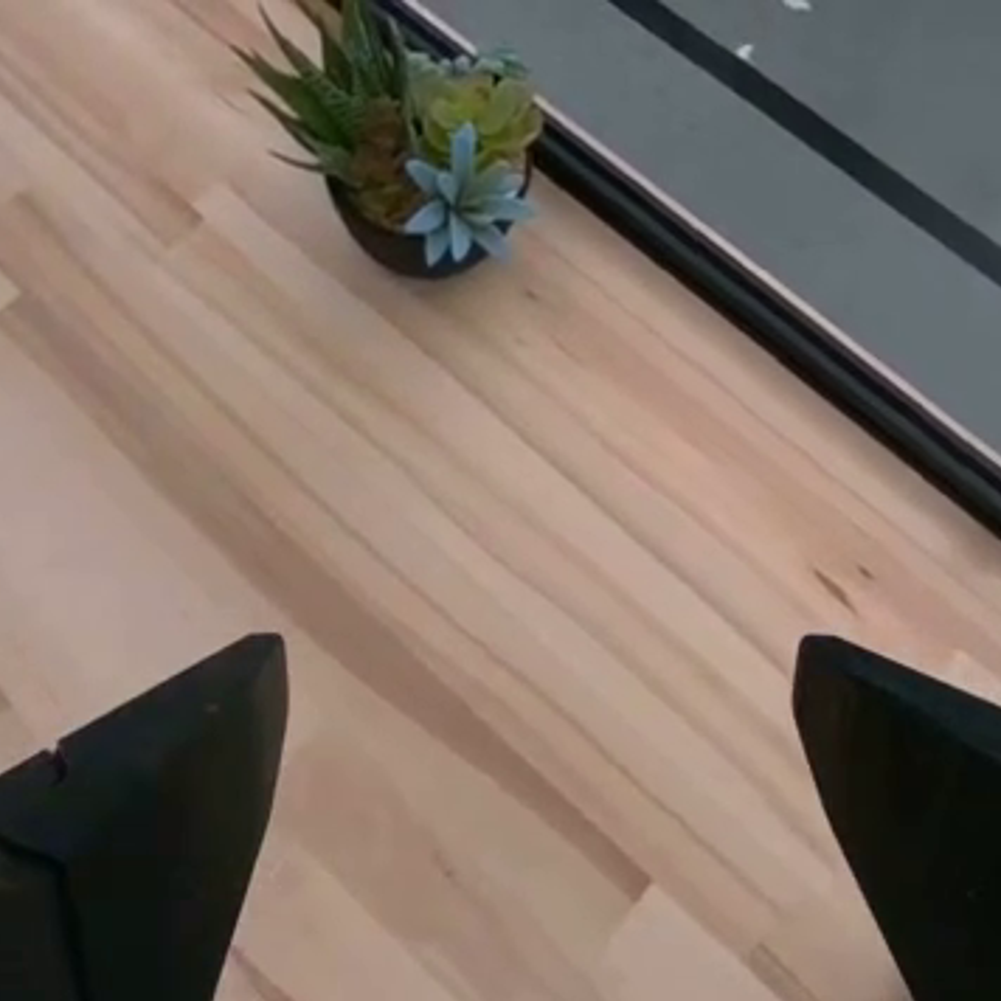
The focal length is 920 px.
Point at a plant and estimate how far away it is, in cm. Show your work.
Location: (476, 195)
Endpoints: (418, 235), (516, 168)
Span in pixels = √((516 - 418)² + (235 - 168)²) = 119 px
Real span ≈ 5.4 cm
Distance from the camera = focal length · real span / span in pixels = 920 · 5.4 / 119 = 41.7 cm
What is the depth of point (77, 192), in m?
0.495
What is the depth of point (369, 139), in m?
0.404
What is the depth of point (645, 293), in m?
0.502
